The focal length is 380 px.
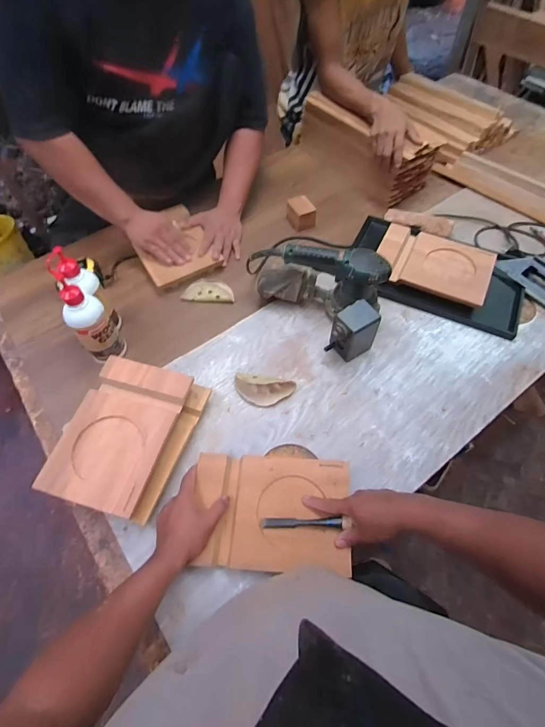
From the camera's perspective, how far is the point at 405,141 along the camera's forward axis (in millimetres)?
948

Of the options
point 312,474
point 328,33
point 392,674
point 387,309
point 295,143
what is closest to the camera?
point 392,674

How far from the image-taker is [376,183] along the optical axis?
3.360ft

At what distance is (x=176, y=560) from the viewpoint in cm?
52.8

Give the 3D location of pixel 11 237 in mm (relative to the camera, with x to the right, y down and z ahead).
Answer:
(-1353, -655, 1971)

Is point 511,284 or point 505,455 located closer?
point 511,284

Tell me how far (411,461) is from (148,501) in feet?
1.48

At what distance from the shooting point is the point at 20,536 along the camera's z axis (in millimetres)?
1438

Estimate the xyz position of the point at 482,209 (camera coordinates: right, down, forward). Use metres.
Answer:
(0.576, -0.424, 1.044)

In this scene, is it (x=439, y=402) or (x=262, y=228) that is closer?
(x=439, y=402)

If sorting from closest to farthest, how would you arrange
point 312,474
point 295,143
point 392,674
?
point 392,674
point 312,474
point 295,143

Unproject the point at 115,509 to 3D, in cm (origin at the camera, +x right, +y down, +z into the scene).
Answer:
(-23.7, 22.0, 57.3)

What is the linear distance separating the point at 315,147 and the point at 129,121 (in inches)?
22.11

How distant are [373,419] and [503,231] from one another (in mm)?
655

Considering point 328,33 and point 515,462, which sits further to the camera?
point 515,462

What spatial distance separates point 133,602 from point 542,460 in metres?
1.61

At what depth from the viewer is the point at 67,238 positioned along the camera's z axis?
1.13 m

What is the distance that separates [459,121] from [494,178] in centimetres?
27.4

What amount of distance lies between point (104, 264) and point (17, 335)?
26.4cm

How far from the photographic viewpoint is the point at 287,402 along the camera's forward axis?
73.4cm

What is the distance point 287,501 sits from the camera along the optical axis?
1.990ft

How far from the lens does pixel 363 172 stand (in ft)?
3.44

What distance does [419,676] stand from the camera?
242 millimetres
